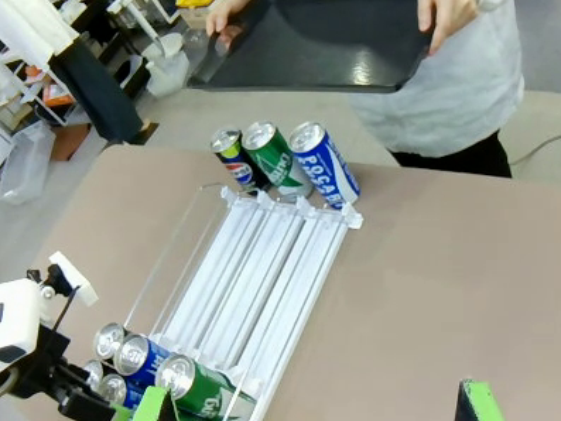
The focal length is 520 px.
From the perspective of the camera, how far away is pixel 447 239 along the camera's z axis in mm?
635

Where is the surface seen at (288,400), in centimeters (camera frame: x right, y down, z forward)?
(0.9, 24.9, 64.7)

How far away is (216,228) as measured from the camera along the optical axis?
0.863 m

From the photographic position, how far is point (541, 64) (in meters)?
1.822

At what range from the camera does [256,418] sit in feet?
2.086

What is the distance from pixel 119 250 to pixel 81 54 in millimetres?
1585

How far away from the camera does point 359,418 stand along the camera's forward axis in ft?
1.882

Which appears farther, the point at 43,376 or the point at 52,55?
the point at 52,55

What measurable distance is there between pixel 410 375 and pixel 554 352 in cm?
17.0

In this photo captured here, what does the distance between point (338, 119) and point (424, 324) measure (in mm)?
1561

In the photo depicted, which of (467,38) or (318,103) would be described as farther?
(318,103)

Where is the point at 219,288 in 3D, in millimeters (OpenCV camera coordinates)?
(-95, 120, 788)

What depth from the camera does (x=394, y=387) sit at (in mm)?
567

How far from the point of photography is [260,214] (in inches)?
32.89

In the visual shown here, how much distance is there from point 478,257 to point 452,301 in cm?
6.3

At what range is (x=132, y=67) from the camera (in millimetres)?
3128

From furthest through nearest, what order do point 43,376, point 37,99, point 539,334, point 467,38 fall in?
1. point 37,99
2. point 467,38
3. point 539,334
4. point 43,376

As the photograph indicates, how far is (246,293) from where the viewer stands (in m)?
0.757

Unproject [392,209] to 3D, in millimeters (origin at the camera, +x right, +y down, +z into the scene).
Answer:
(158, -2, 719)

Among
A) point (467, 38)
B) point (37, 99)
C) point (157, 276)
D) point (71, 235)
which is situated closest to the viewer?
point (467, 38)

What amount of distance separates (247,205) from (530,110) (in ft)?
4.452

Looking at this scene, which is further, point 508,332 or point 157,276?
point 157,276

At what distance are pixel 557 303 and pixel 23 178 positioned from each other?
10.583 ft
